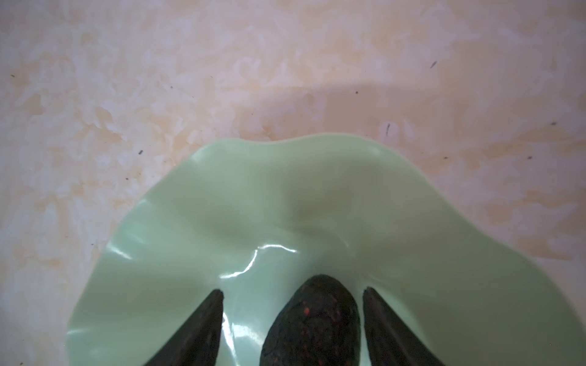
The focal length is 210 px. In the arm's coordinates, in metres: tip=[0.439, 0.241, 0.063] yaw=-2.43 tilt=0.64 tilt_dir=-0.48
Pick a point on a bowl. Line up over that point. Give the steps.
Bowl: pixel (261, 215)
Going straight down, the gripper lands at: (297, 286)
Error right in the image ~ -0.022 m
Error up in the image ~ 0.035 m
Image right, in the arm's axes = (cos(yaw), sin(yaw)) = (cos(-2.43), sin(-2.43)) = (-0.757, -0.653)
Image up, in the arm's axes = (-sin(yaw), cos(yaw)) = (0.653, -0.757)
Move = error right * image right + error up * image up = -0.022 * (-0.757, -0.653) + 0.035 * (0.653, -0.757) = (0.040, -0.012) m
New position = tip + move = (0.439, 0.241) + (0.040, -0.012) = (0.479, 0.229) m
Length of the move = sqrt(0.040**2 + (-0.012)**2) = 0.042 m
Lined up to begin with (within 0.02 m)? 0.042 >= 0.02, so no
